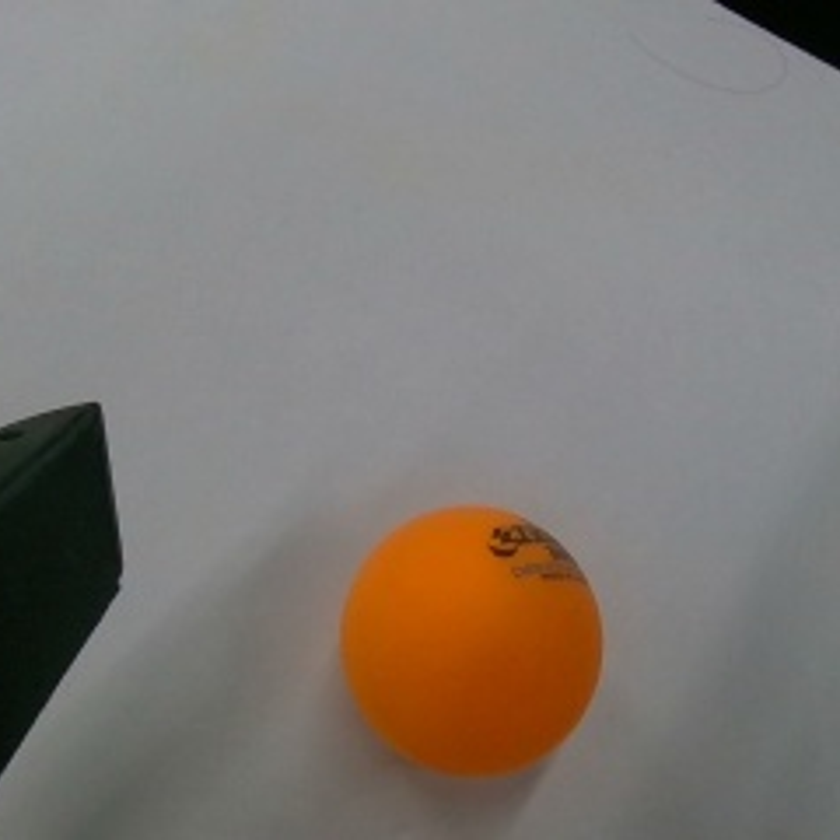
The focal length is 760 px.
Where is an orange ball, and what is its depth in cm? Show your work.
Position in the image: (474, 638)
Endpoints: (470, 505), (470, 775)
Apparent span = 775 - 505 = 270 px
Physical span ≈ 3.9 cm
Distance = focal length × physical span / apparent span = 760 × 3.9 / 270 = 11.0 cm
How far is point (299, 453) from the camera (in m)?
0.15
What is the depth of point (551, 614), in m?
0.11
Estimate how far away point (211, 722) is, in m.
0.12
